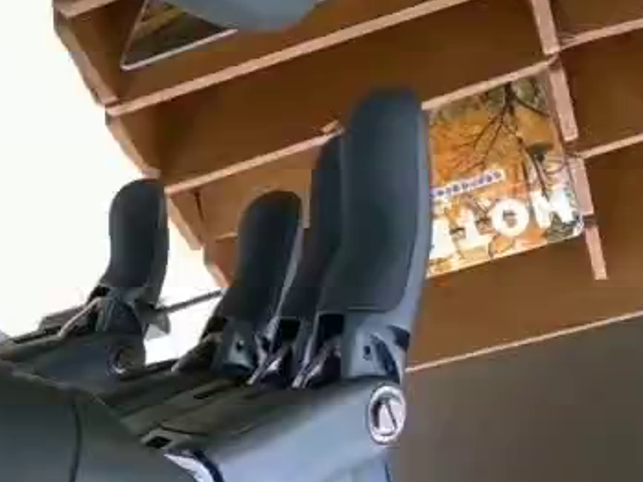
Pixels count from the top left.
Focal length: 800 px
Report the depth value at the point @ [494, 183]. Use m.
0.213 m

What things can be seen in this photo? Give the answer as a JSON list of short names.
["robot hand with dark grey fingers", "brown shelf with compartments", "orange card with white lettering", "partly visible card with a white edge"]

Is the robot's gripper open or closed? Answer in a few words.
Open, with the fingers extended.

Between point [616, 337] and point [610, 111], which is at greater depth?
Point [616, 337]

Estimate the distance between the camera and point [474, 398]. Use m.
0.346 m

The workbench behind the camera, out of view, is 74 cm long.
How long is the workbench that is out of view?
The workbench is 74 cm long.

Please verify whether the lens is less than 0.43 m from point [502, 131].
Yes

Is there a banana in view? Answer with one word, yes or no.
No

